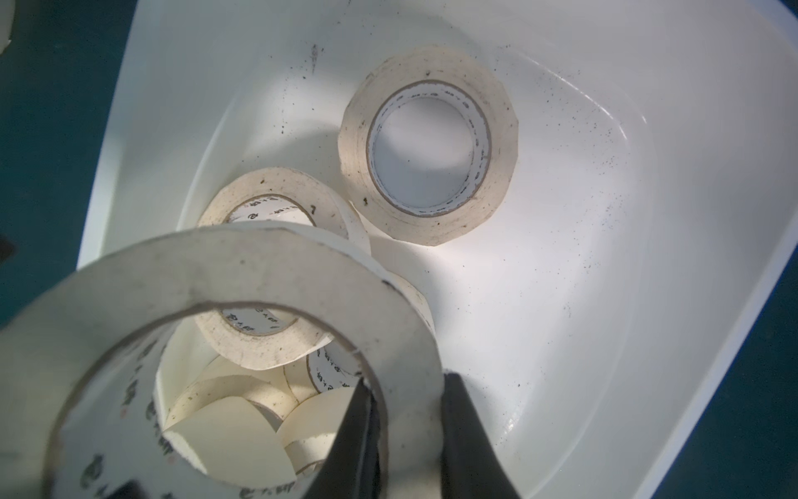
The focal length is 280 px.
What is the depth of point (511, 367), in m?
0.248
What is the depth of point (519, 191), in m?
0.221
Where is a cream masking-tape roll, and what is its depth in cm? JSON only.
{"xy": [439, 73], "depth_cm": 17.4}
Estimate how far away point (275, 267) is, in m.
0.065
